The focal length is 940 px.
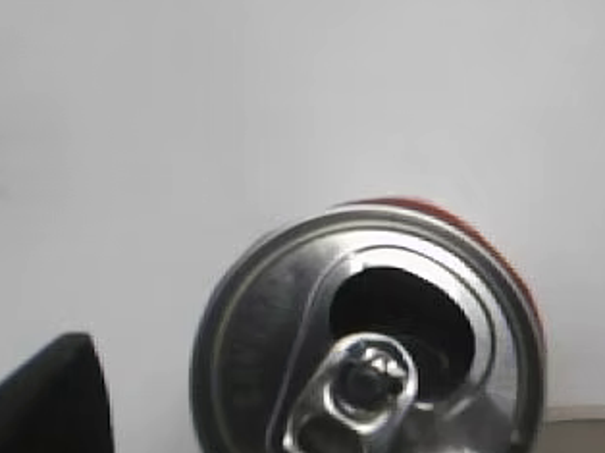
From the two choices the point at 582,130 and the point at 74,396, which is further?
the point at 582,130

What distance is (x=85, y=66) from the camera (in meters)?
0.310

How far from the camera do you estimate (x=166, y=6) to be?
1.006 feet

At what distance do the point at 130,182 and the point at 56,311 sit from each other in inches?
1.84

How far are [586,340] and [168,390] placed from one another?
0.428 feet

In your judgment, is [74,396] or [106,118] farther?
[106,118]

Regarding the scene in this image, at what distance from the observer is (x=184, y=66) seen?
1.001 ft

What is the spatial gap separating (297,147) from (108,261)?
2.75 inches

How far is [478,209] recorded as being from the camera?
0.947 feet

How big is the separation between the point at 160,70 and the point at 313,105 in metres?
0.050

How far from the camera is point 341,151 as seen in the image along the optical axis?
29.6cm

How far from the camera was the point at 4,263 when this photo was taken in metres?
0.312

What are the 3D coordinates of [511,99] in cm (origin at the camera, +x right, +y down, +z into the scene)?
(6.5, -3.9, 28.8)

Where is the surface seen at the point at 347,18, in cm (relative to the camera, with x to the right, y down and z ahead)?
(1.4, -6.6, 29.7)

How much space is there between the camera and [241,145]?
301 mm

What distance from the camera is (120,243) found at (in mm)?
306

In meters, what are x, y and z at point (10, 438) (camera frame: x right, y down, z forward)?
(-0.028, 0.020, 0.095)

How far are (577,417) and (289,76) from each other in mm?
137

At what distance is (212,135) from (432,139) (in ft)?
0.228

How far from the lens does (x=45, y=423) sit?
4.02 inches

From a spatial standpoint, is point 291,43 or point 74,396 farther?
point 291,43
